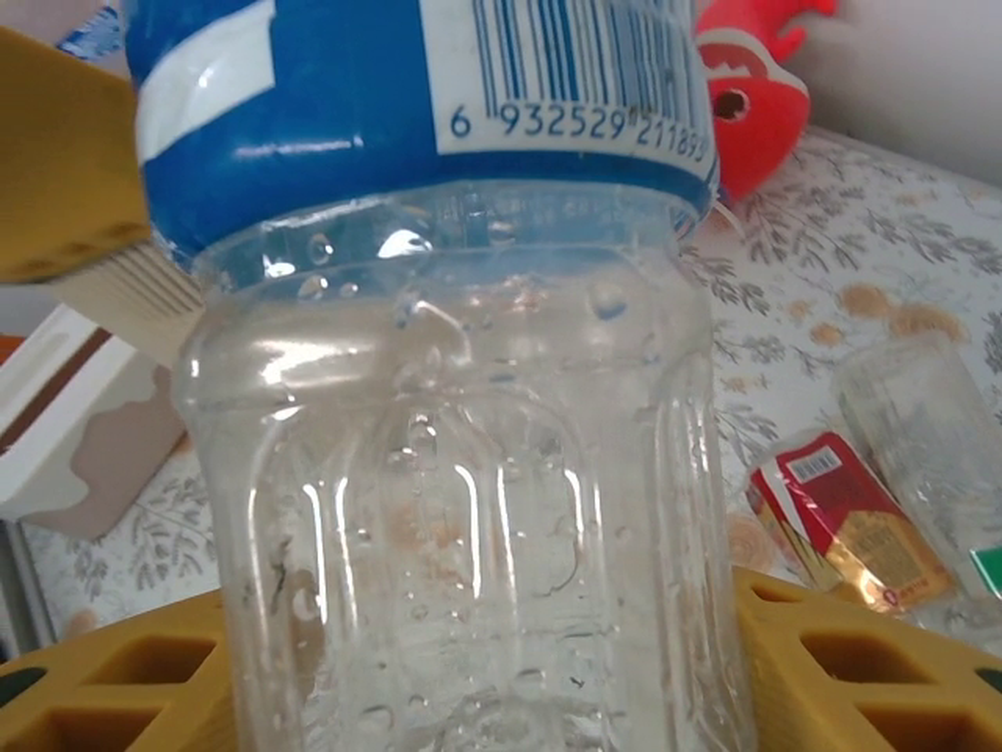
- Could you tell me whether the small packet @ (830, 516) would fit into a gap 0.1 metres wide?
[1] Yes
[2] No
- 1
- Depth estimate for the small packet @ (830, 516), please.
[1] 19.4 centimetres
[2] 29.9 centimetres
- 2
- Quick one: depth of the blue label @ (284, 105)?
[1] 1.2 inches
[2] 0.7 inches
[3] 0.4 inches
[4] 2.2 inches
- 4
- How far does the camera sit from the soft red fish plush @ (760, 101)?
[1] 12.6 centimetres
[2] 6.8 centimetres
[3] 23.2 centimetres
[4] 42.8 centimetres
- 4
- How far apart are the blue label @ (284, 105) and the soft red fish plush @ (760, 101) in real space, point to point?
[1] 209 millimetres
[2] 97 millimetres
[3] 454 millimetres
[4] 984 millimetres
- 3
